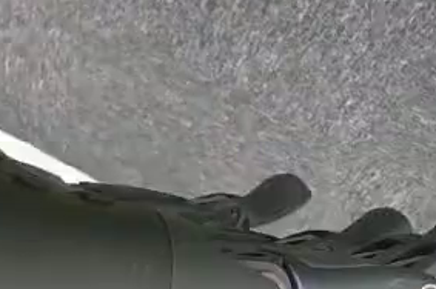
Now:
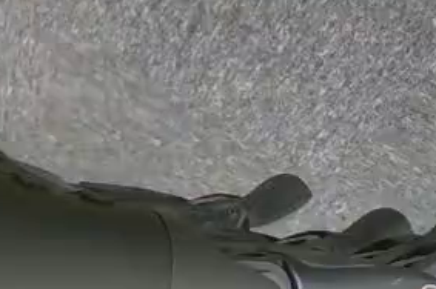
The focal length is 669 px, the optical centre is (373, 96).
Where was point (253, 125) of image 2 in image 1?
[280, 98]
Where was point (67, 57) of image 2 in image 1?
[93, 45]
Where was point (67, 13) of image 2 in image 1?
[88, 0]
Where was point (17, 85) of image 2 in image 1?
[48, 77]
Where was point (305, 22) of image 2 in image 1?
out of view
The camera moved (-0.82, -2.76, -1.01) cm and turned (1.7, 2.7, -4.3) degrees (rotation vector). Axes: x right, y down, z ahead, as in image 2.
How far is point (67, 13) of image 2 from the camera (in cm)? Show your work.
In image 1: (88, 0)
Lens distortion: small
Corrected for the turn = (88, 0) rotated by (-1.7, -2.7, 4.3) degrees = (59, -4)
Disparity in y = -4 − 13 = -17 px
Pixels from centre = -4 − 96 = -100 px
Depth = (focal length × move down − pixels from centre × move ahead) / disparity = (669 × (-2.76) − (-100) × (-1.01)) / (-17) = (-1846.44 − 101) / (-17) = -1947.44 / (-17) = 114.6 cm
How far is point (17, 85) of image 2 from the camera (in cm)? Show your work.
In image 1: (48, 77)
Lens distortion: small
Corrected for the turn = (48, 77) rotated by (-1.7, -2.7, 4.3) degrees = (10, 71)
Disparity in y = 71 − 85 = -14 px
Pixels from centre = 71 − 96 = -25 px
Depth = (focal length × move down − pixels from centre × move ahead) / disparity = (669 × (-2.76) − (-25) × (-1.01)) / (-14) = (-1846.44 − 25.25) / (-14) = -1871.69 / (-14) = 133.7 cm
